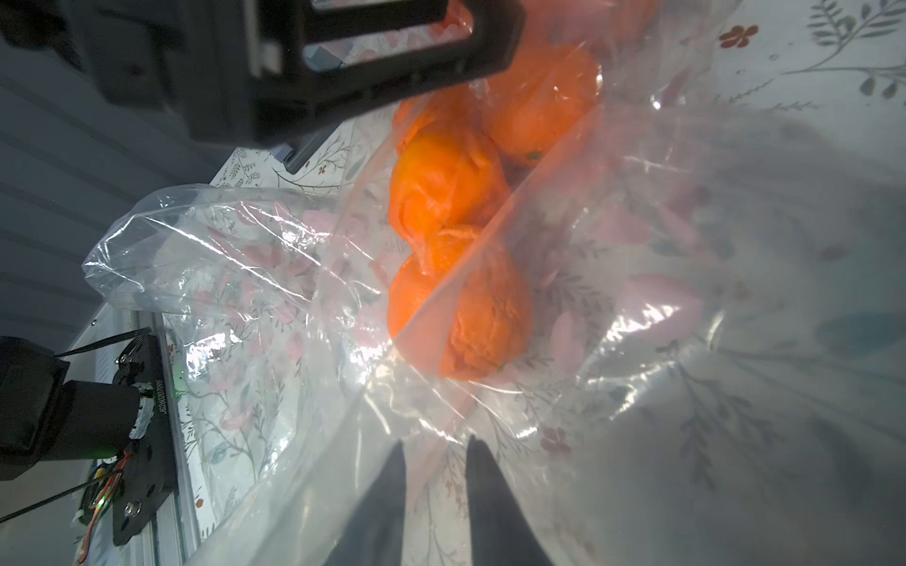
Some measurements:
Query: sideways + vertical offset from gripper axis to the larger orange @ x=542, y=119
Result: right 5.7 cm / up 8.3 cm
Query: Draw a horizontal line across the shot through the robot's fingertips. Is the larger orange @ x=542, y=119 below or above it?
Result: above
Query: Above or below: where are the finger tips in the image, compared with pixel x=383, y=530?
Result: above
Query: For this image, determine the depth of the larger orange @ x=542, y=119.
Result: 18.0 cm
